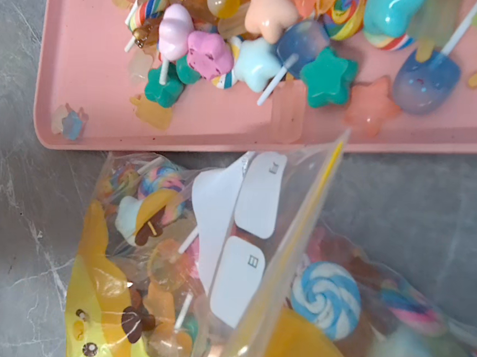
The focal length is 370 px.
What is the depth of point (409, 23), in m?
0.139
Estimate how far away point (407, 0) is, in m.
0.132
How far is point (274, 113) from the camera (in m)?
0.179
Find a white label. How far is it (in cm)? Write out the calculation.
Position in the image: (259, 193)
Endpoints: (252, 234), (267, 152)
Span in the image = √((267 - 252)² + (234 - 152)²) = 83 px
Actual span ≈ 3.1 cm
Depth = focal length · actual span / span in the image = 370 · 3.1 / 83 = 13.8 cm
